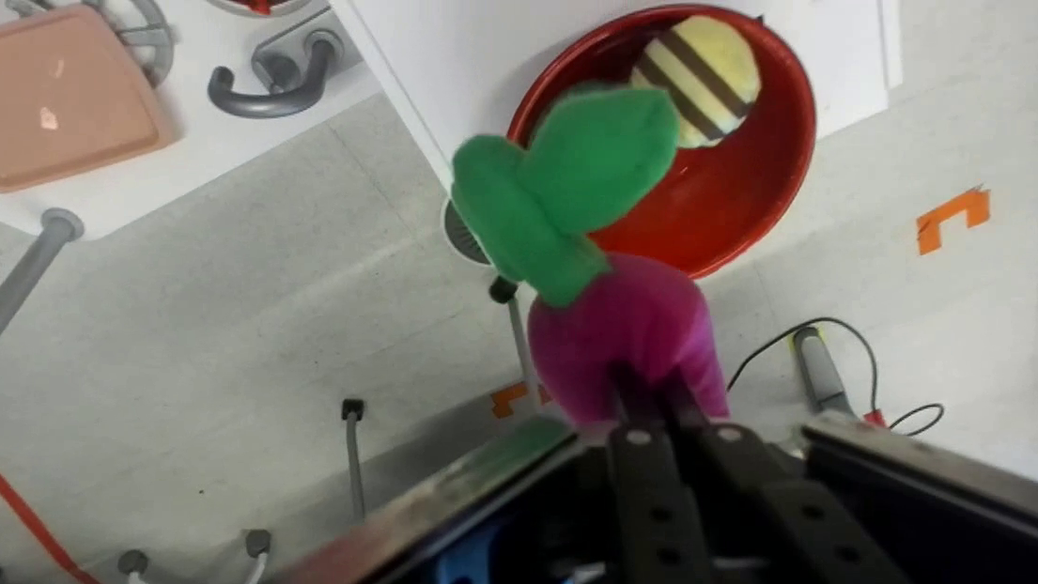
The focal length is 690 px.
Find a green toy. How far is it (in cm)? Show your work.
Pixel: (540, 195)
Endpoints: (479, 240), (673, 155)
Apparent size = √((673 - 479)² + (240 - 155)²) = 212 px
Real size ≈ 5.0 cm
Depth = focal length × real size / apparent size = 690 × 5.0 / 212 = 16.3 cm
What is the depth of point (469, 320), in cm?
155.8
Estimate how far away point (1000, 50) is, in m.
1.239
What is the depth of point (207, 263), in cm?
137.4
